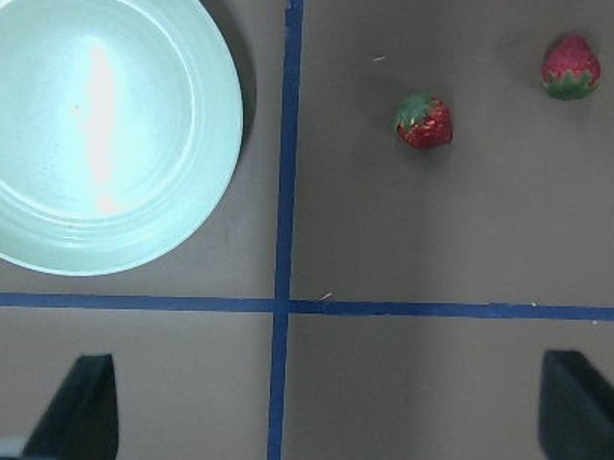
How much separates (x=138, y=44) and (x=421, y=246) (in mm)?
216

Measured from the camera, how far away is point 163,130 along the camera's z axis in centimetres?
41.6

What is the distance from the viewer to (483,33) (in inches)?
16.19

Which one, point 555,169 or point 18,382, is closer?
point 555,169

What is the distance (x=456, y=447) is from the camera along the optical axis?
0.517 meters

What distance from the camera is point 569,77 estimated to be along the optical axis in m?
0.397

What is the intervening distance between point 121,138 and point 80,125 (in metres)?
0.025

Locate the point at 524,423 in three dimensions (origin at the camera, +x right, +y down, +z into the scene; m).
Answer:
(0.153, 0.136, 0.512)

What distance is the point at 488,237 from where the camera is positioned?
18.06 inches

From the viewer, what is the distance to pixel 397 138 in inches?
17.01

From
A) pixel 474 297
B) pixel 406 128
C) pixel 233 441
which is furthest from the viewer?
pixel 233 441

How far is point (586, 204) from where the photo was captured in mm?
453

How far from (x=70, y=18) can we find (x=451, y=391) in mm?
347

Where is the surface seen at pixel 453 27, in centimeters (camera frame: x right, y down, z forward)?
(8.5, -11.8, 40.9)

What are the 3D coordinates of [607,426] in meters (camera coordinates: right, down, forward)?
(0.049, 0.032, 0.119)

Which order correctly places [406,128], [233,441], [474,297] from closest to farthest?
1. [406,128]
2. [474,297]
3. [233,441]

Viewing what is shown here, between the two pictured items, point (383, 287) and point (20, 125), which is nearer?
point (20, 125)

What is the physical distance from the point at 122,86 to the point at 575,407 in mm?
337

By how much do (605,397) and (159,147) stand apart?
0.335m

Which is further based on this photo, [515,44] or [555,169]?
[555,169]

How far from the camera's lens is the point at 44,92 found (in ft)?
1.330

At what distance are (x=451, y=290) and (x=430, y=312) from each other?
0.021 m

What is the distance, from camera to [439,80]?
0.420 meters
